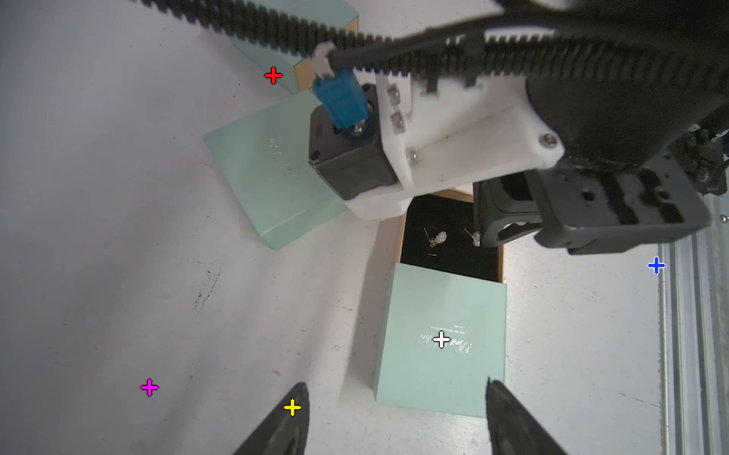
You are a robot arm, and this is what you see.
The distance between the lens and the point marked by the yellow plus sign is 7.8 centimeters.
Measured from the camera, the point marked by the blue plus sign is 26.4 centimeters away.
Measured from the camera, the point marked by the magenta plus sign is 17.6 centimeters away.
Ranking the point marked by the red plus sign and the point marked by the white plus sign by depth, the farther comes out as the point marked by the red plus sign.
